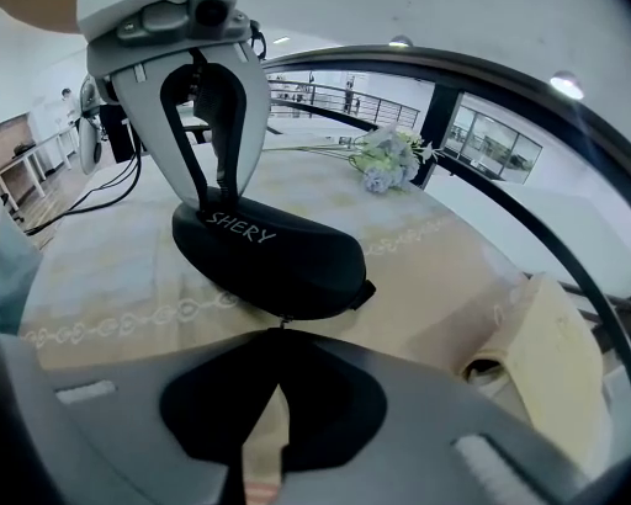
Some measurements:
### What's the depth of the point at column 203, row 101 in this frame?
96 millimeters or so.

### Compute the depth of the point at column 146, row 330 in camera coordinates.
I'd estimate 92 millimeters.

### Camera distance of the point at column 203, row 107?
Depth: 101 millimeters.

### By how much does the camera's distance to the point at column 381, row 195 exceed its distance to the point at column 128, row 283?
Around 170 millimeters deeper.

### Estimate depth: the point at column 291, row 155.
The depth is 342 millimeters.

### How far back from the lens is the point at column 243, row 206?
115 millimeters or so.

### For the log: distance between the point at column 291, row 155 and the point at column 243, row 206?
Around 280 millimeters.

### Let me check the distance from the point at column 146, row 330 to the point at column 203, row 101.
approx 174 millimeters

